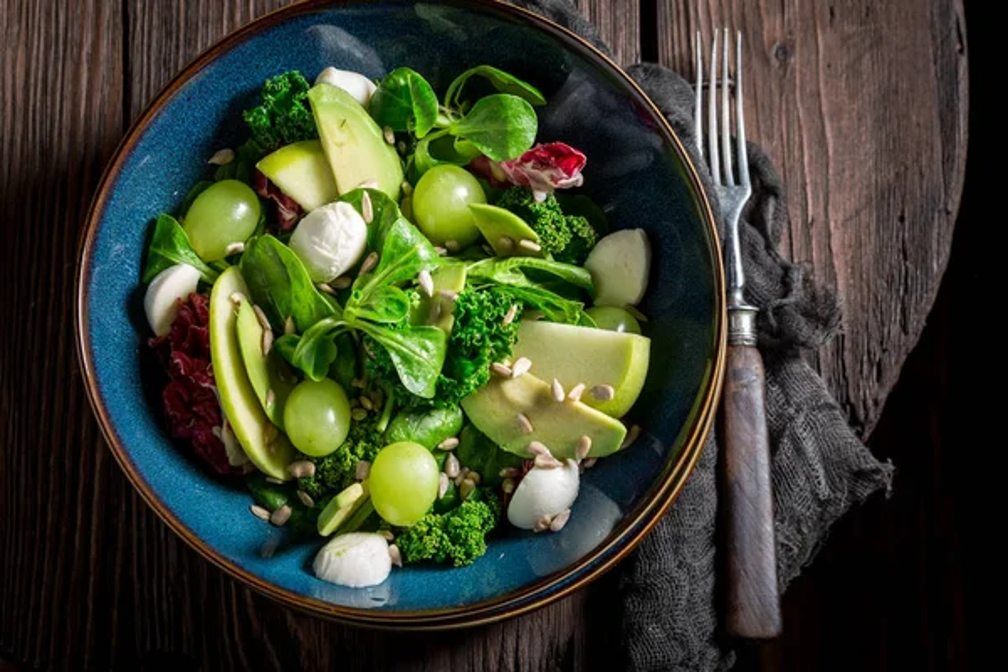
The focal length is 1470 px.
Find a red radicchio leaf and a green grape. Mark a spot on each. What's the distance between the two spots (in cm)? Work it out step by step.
Red radicchio leaf: pixel (192, 383), depth ≈ 46.3 cm
Green grape: pixel (404, 483), depth ≈ 44.2 cm
Offset across the image ≈ 7.4 cm
Depth offset = 46.3 - 44.2 = 2.1 cm
Total distance = √(offset across the image² + depth offset²) = √(7.4² + 2.1²) = 7.7 cm
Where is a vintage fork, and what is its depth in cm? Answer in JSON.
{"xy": [740, 372], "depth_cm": 49.8}
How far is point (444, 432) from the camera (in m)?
0.46
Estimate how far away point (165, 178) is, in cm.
48.1
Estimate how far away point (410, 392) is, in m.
0.44
